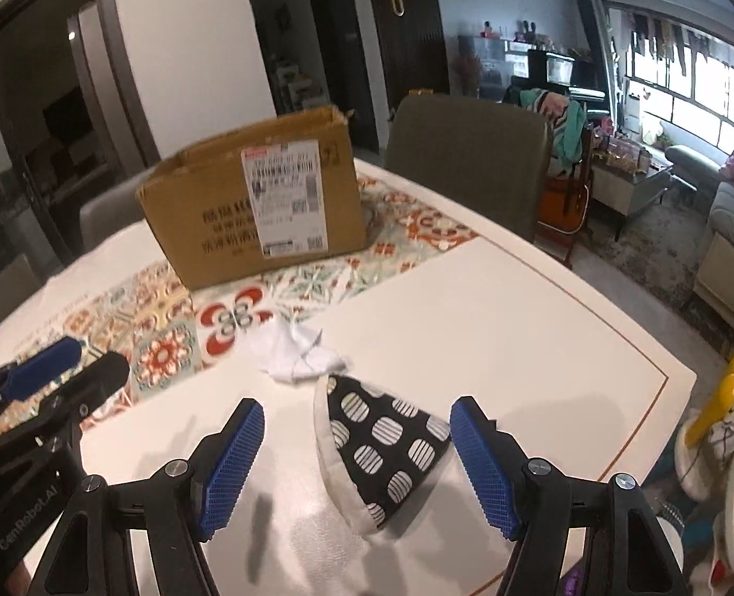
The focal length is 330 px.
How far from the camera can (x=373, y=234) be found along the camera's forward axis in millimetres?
390

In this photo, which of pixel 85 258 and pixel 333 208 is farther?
pixel 85 258

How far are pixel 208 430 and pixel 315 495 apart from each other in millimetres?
104

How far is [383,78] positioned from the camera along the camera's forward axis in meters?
2.167

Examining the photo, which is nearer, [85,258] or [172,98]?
[85,258]

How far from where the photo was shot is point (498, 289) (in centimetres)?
29.5

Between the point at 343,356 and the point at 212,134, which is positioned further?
the point at 212,134

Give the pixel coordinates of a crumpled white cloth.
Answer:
[299,356]

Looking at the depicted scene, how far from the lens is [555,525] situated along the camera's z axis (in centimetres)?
5.0

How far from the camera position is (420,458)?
0.536 feet

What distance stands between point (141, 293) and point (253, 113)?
1.258 metres

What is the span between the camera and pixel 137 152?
114.2cm

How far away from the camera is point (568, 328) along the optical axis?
9.73 inches

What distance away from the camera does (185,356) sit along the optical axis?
282 millimetres

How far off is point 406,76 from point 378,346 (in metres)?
2.703

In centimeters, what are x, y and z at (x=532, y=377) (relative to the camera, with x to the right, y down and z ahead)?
(12.7, 5.9, 22.0)

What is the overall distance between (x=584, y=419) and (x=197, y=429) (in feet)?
0.977

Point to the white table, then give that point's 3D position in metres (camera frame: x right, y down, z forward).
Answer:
(498, 321), at (0.114, 0.020, 0.265)

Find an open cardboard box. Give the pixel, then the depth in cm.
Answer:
(256, 211), 30.8 cm

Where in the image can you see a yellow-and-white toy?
[708, 418]

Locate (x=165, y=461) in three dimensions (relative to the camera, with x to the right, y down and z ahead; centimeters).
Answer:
(-16.0, 12.9, 19.8)
